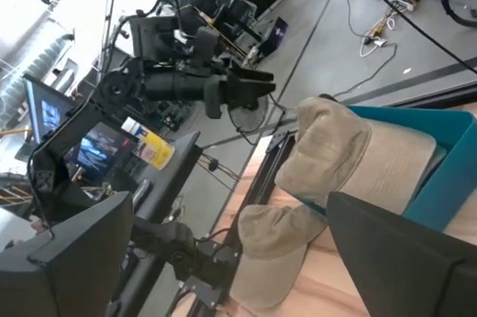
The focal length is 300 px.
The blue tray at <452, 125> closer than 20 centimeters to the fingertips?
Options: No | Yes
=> No
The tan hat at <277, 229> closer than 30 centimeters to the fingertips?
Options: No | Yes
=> No
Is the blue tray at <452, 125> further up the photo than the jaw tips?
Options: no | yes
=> yes
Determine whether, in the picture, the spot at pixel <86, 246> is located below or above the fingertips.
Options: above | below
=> below
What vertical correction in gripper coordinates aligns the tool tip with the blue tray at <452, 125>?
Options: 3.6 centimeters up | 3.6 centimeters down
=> 3.6 centimeters down
